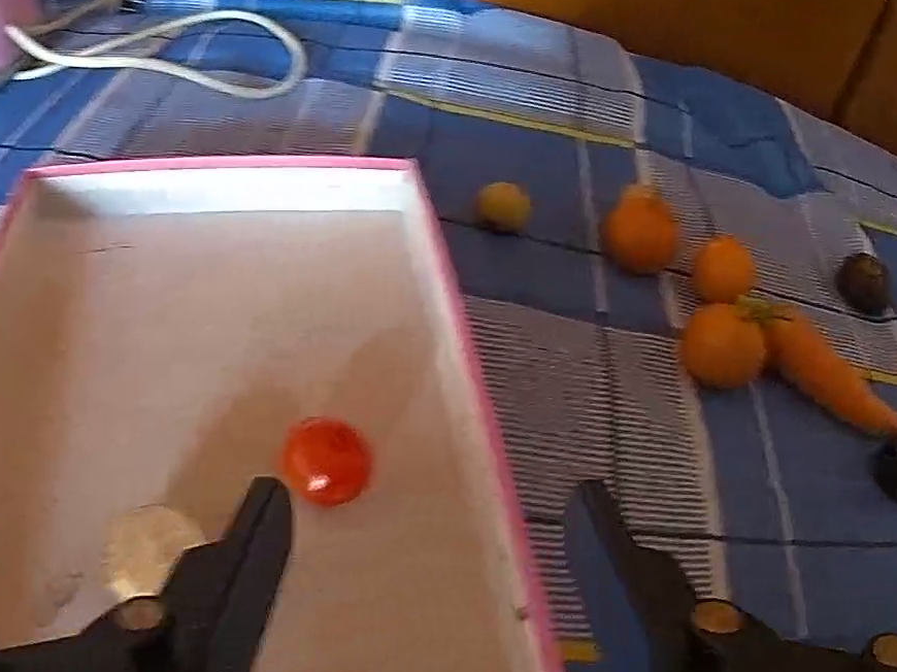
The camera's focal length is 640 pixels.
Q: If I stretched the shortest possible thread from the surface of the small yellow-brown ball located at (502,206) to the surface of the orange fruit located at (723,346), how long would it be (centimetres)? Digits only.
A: 9.5
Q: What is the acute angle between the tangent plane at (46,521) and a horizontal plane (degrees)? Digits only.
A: 1
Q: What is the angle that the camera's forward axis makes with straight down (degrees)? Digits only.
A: 40
